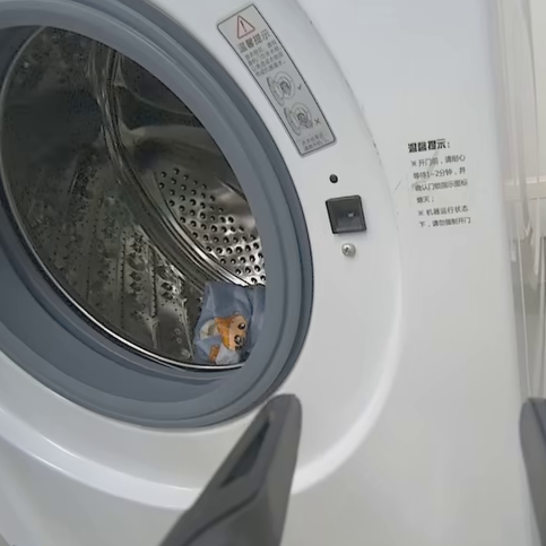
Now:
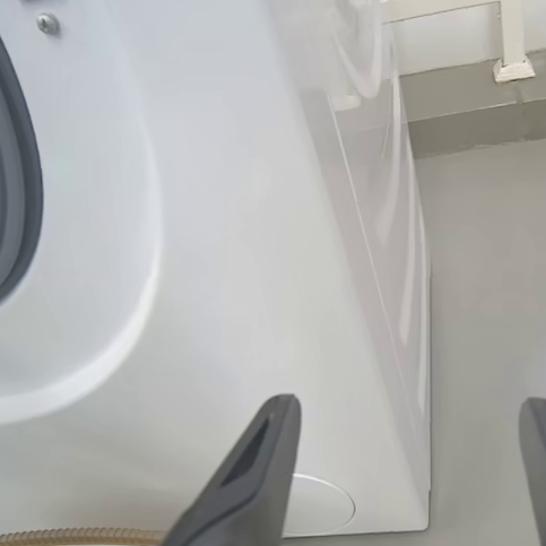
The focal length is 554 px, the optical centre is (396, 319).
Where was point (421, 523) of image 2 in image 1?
out of view
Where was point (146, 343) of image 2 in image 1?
[348, 464]
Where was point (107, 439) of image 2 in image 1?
[288, 536]
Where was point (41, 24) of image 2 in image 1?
[344, 249]
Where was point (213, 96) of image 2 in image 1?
[453, 306]
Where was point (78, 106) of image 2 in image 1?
[351, 297]
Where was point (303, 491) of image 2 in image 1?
out of view
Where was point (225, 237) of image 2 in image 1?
[434, 396]
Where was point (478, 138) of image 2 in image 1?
out of view
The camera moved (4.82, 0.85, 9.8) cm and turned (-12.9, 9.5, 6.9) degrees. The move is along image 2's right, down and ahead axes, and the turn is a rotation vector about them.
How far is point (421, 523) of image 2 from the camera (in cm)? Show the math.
Same point in image 1: out of view, so can't triangulate
Depth ≈ 46.3 cm
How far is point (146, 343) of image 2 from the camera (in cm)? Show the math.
Same point in image 1: (348, 464)
Lens distortion: small
With the camera's turn undone = (348, 464) rotated by (12.9, -9.5, -6.9) degrees = (267, 348)
Parallax in x = 267 − 146 = 121 px
Pixels from centre = 267 − 396 = -129 px
Depth = (focal length × move right − pixels from centre × move ahead) ÷ parallax = (554 × 4.82 − (-129) × 9.8) ÷ 121 = (2670.28 − (-1264.2)) ÷ 121 = 3934.48 ÷ 121 = 32.5 cm
